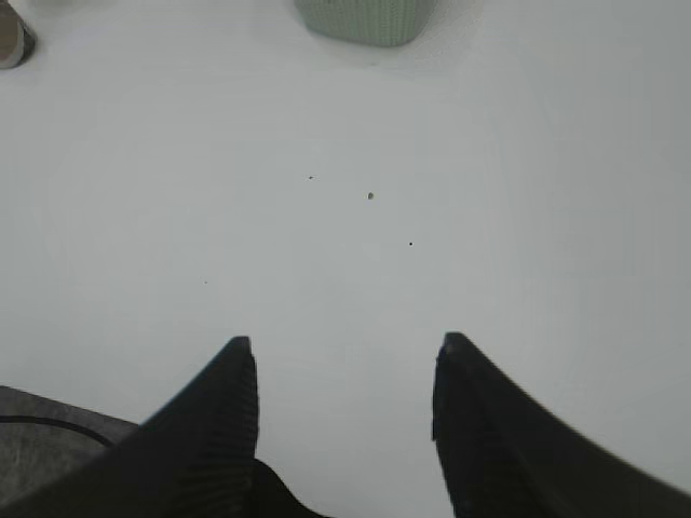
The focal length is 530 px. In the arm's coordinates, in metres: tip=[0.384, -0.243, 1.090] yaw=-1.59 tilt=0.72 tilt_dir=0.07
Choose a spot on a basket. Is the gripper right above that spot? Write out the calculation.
Basket: pixel (362, 19)
Where the gripper would land: (367, 382)
Gap right in the picture ≈ 0.004 m
Gap up in the picture ≈ 0.327 m
Picture right, in the arm's axes = (cos(yaw), sin(yaw)) = (cos(-1.59), sin(-1.59)) = (-0.019, -1.000)
Picture up, in the arm's axes = (-sin(yaw), cos(yaw)) = (1.000, -0.019)
Move = gap right × picture right + gap up × picture up = 0.004 × (-0.019, -1.000) + 0.327 × (1.000, -0.019) = (0.327, -0.010) m
Target = tip + move = (0.384, -0.243) + (0.327, -0.010) = (0.711, -0.253) m
Distance to move = √(0.327² + (-0.010)²) = 0.327 m
Lined up (within 0.02 m)? 0.327 ≥ 0.02, so no
